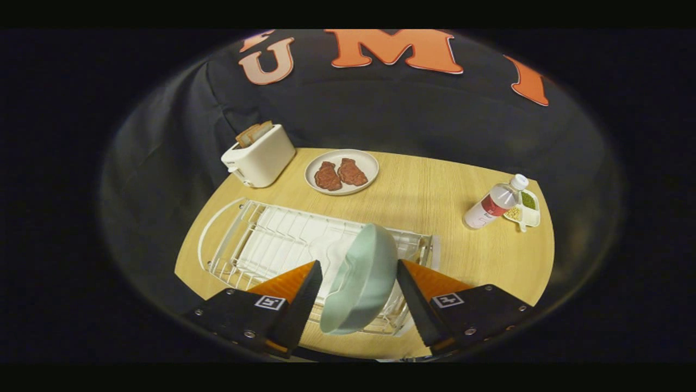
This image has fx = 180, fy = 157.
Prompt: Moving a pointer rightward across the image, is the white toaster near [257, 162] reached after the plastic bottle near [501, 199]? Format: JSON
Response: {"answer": "no"}

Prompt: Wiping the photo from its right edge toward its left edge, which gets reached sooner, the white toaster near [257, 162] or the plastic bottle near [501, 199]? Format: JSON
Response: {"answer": "the plastic bottle"}

